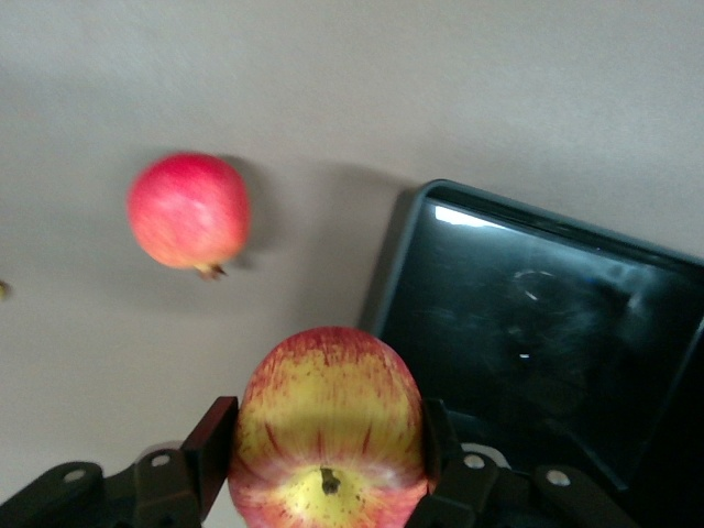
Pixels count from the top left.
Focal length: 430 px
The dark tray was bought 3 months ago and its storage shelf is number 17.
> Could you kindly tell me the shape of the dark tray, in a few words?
Rectangular with rounded corners.
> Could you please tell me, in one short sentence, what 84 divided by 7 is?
84 divided by 7 is 12.
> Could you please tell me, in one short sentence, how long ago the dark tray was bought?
The dark tray was bought 3 months ago.
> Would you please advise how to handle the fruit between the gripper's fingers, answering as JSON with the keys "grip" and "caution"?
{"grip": "hold it gently but securely from both sides", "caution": "avoid squeezing hard or dropping it, as it can bruise"}
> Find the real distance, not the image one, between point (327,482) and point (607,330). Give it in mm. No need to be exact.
346mm
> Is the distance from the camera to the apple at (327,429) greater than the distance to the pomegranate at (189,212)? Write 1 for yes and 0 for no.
0
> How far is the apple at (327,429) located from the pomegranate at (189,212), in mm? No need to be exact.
179mm
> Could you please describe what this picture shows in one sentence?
A black gripper is positioned around a red and yellow apple, with a pomegranate and a dark, shiny tray nearby on a pale surface.
